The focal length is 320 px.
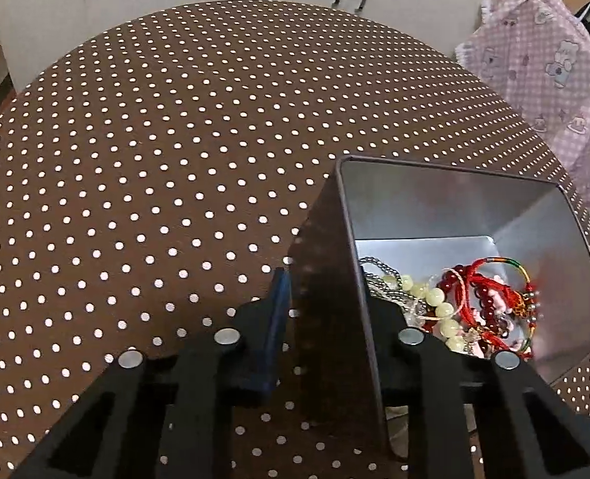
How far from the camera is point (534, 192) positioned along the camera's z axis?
0.441 feet

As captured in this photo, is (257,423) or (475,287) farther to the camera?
(475,287)

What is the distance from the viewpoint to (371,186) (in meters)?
0.115

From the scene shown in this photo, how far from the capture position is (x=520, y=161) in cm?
24.8

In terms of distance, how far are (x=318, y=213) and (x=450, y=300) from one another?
0.095 meters

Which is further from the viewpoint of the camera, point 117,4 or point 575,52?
point 117,4

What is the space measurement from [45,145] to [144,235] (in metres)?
0.093

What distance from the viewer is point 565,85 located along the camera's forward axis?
49.9cm

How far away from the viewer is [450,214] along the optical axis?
147 millimetres

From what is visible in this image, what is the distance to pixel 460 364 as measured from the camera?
0.066 meters

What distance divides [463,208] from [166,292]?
0.477 ft

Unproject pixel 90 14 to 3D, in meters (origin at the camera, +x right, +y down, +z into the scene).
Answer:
(-0.598, -0.595, 0.589)

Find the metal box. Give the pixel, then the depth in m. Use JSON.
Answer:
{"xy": [540, 208], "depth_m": 0.144}

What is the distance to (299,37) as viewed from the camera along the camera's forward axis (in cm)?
24.5

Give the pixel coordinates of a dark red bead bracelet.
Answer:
(460, 284)

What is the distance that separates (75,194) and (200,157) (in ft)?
0.239

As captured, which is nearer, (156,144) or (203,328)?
(203,328)

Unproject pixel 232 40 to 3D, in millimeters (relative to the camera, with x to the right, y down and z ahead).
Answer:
(-54, -158, 219)

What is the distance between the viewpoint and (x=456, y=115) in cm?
25.1
